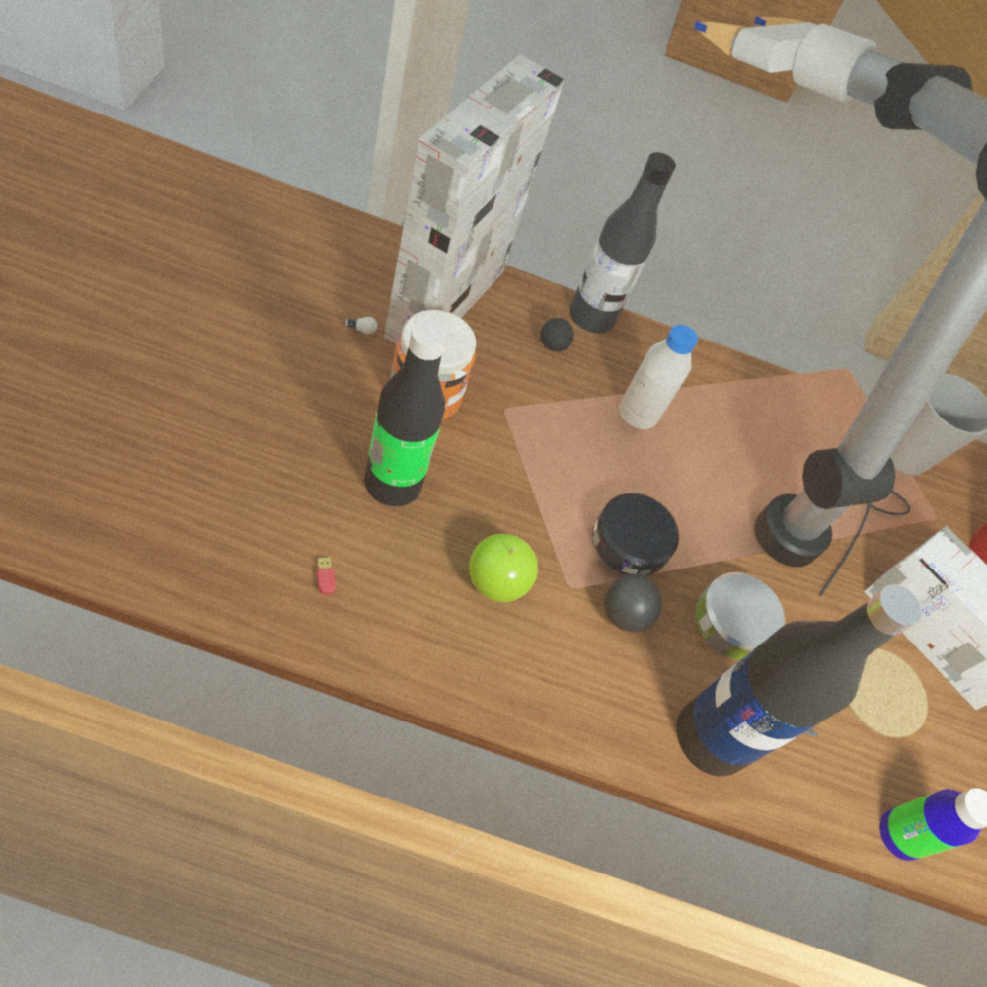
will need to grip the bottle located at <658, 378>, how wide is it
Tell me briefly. Around 0.047 metres, I'd say.
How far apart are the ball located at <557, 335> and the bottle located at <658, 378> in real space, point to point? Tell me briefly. Roughly 0.141 metres in a straight line.
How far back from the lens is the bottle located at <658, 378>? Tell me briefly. Somewhere near 0.967 metres.
